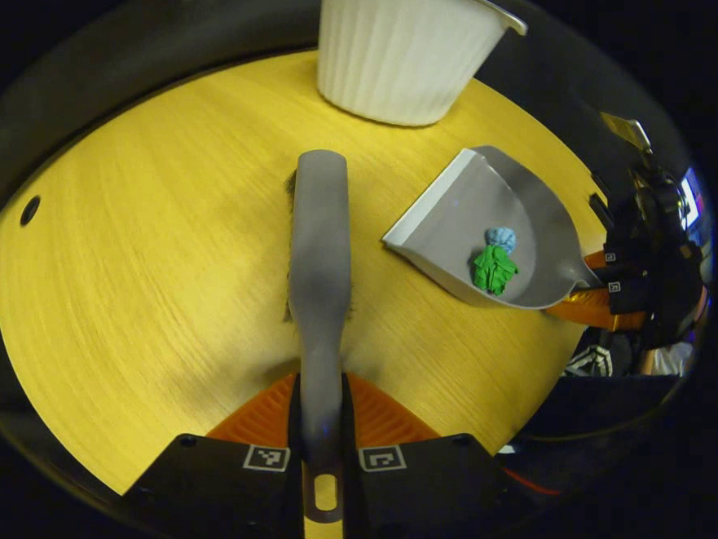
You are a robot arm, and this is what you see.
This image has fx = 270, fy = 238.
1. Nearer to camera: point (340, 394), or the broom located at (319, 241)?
Point (340, 394).
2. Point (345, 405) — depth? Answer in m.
0.106 meters.
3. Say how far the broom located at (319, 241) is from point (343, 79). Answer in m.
0.220 meters.
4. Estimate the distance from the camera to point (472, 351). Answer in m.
0.195 meters.
